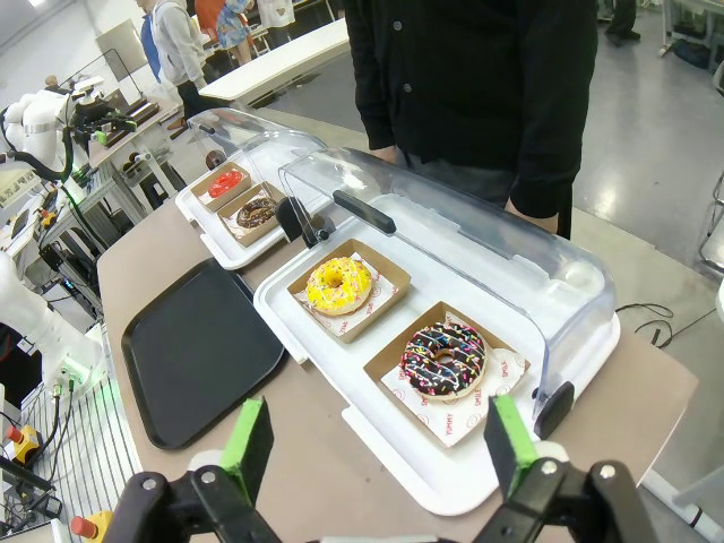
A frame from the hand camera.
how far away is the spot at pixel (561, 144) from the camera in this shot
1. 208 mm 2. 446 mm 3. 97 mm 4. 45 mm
2.
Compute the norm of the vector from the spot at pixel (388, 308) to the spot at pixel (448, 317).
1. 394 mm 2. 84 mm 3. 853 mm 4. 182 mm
2.
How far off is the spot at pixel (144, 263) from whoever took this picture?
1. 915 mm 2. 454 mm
1.
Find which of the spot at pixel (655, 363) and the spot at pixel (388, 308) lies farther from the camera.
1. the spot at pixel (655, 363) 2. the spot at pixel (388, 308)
2.
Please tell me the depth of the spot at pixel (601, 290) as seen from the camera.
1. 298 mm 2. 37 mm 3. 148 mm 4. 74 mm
1.
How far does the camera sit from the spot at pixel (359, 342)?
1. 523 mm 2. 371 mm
1.
